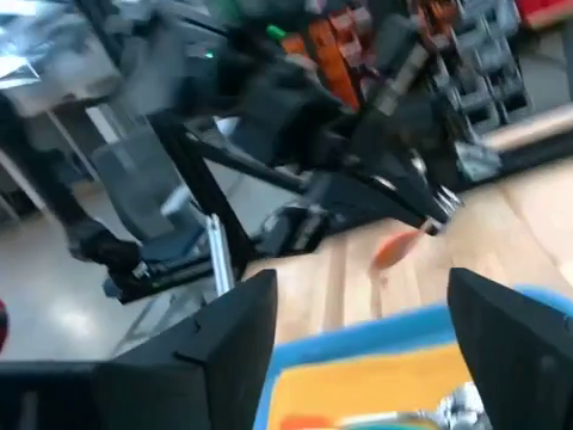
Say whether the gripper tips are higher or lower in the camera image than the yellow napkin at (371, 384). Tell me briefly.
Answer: The gripper tips are higher in the camera image.
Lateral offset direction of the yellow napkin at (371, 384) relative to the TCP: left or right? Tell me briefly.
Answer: I'm going with right.
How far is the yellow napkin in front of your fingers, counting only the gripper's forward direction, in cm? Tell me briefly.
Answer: The yellow napkin is 17.9 centimeters ahead.
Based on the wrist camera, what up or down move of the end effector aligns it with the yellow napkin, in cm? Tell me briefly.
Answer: 21.0 centimeters down in the wrist view.
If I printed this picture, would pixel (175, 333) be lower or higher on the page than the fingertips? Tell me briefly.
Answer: In the picture, pixel (175, 333) appears lower than the fingertips.
